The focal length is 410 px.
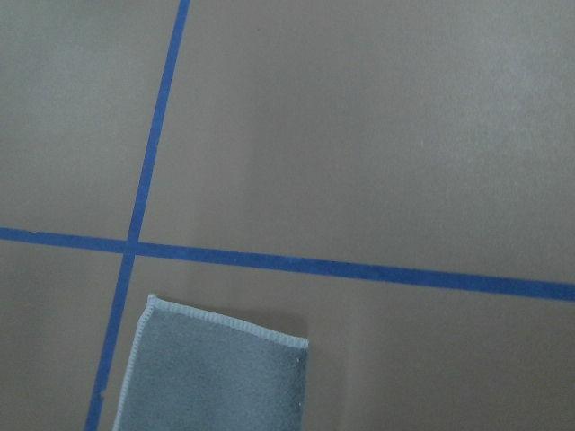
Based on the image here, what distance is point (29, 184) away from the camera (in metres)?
0.355

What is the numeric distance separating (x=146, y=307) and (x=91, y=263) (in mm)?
64

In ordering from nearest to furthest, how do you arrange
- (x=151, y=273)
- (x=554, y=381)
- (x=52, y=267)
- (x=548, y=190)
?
1. (x=554, y=381)
2. (x=548, y=190)
3. (x=151, y=273)
4. (x=52, y=267)

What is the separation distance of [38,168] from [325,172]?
0.826 ft

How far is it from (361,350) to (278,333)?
53 mm

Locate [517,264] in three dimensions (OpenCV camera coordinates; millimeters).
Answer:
(134, 29, 241)

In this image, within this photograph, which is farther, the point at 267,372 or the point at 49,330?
the point at 49,330

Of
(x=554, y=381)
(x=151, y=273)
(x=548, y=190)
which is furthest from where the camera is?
(x=151, y=273)

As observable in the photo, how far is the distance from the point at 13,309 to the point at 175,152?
0.179 meters

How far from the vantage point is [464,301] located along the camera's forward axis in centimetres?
24.4

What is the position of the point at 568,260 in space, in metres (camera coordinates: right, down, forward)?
(0.160, 0.027, 0.235)

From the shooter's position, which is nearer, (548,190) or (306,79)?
(548,190)

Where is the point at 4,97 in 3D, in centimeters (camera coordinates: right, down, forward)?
(-26.8, -11.1, 39.1)

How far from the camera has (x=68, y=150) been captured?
1.157 feet

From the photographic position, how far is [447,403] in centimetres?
23.3

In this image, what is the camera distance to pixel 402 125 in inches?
11.10

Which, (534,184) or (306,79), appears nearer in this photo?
(534,184)

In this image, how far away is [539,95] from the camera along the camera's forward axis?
0.863ft

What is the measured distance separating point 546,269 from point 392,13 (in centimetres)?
20.6

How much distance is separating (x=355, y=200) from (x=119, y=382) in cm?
20.4

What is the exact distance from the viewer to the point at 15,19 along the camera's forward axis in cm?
41.6

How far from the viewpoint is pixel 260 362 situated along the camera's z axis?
260mm

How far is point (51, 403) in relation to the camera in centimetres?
29.6
